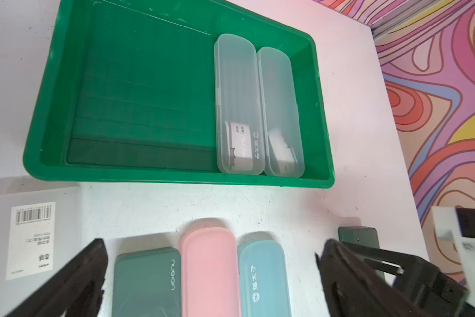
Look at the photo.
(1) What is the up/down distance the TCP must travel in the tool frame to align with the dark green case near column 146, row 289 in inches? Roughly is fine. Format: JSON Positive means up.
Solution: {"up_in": -6}
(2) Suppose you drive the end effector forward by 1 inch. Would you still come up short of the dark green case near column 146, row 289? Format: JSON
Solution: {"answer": true}
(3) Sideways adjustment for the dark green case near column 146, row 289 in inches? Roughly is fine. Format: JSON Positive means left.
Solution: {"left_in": 3}
